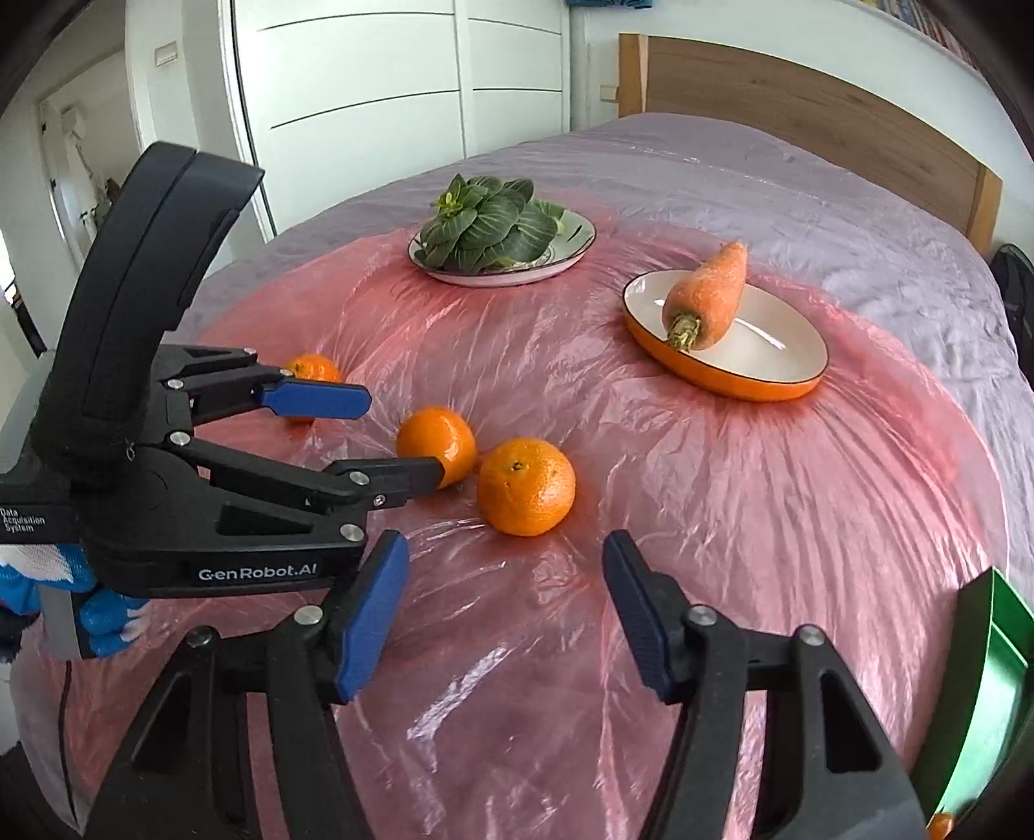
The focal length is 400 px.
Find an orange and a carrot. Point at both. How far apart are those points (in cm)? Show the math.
Orange: at (525, 479), depth ≈ 16.5 cm
Carrot: at (702, 304), depth ≈ 22.7 cm
Gap in the image plane ≈ 15.8 cm
Depth gap = 22.7 - 16.5 = 6.2 cm
Straight-line distance = √(gap in the image plane² + depth gap²) = √(15.8² + 6.2²) = 17.0 cm
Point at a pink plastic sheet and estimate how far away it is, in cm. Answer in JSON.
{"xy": [439, 736], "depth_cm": 11.2}
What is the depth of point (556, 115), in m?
1.298
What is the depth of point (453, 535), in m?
0.179
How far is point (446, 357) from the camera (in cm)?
25.6
